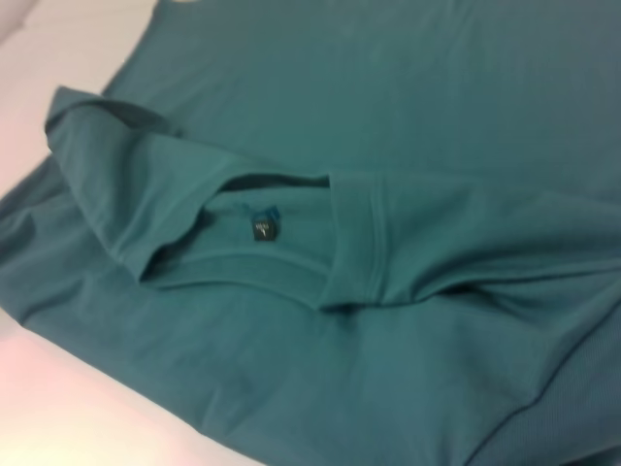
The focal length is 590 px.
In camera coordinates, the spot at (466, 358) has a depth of 11 in.
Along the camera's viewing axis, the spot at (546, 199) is 12 in out.
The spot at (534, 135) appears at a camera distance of 13 in.
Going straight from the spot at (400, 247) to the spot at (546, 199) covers 3 in.
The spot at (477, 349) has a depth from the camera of 11 in.
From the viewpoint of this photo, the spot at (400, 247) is 13 in away.
